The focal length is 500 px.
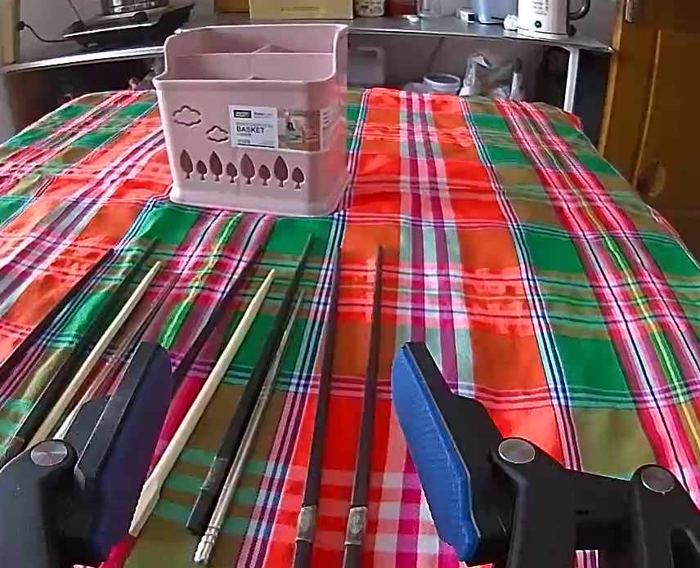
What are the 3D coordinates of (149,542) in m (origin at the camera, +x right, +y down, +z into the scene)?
(-0.077, 0.108, 0.175)

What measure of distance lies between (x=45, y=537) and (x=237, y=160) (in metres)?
0.357

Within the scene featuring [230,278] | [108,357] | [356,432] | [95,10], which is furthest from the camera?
[95,10]

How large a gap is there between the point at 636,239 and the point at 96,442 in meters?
0.397

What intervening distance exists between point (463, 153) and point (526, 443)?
0.468 m

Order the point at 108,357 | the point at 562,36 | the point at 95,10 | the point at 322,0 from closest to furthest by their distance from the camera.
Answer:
the point at 108,357, the point at 562,36, the point at 322,0, the point at 95,10

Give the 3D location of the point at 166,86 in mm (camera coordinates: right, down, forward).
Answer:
(-141, -153, 351)

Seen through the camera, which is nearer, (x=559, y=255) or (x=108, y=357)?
(x=108, y=357)

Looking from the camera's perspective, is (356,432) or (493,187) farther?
(493,187)

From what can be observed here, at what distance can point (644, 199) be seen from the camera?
1422mm

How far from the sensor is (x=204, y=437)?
0.733 feet

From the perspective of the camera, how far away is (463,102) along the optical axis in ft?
2.148

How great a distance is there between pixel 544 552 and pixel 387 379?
0.653 ft

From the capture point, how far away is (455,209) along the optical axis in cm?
39.9

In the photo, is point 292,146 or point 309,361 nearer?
point 309,361

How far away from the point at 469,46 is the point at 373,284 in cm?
149.2

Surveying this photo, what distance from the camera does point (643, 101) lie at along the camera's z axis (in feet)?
4.033

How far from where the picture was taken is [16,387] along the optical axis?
232mm

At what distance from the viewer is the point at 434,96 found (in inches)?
26.66

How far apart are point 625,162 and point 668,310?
1290 mm

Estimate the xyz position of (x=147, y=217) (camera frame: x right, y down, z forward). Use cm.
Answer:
(-16.3, -5.2, 38.3)

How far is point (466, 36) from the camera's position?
45.22 inches

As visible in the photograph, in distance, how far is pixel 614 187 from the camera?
43.9 centimetres
